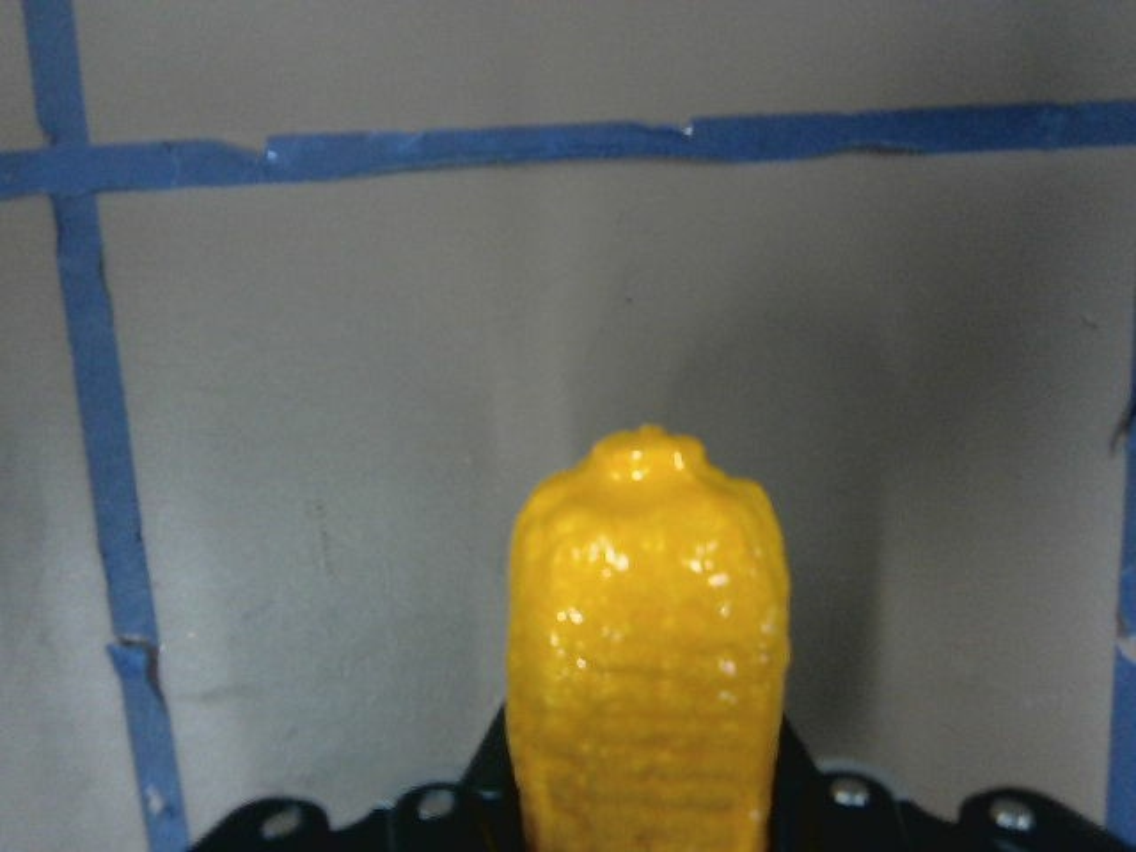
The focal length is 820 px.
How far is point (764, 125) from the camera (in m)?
0.175
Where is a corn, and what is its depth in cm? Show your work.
Position in the image: (648, 620)
Edge pixels: (510, 639), (787, 639)
Apparent span = 787 - 510 = 277 px
Real span ≈ 3.9 cm
Distance = focal length * real span / apparent span = 820 * 3.9 / 277 = 11.5 cm
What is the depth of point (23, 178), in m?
0.171
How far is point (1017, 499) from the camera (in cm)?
19.1
